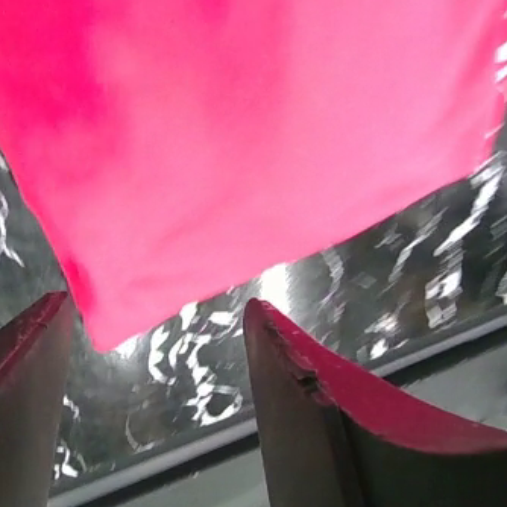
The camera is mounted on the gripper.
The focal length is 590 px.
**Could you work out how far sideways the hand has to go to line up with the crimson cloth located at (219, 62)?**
right by 1.8 centimeters

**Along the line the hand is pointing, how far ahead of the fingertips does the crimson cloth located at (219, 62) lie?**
7.5 centimeters

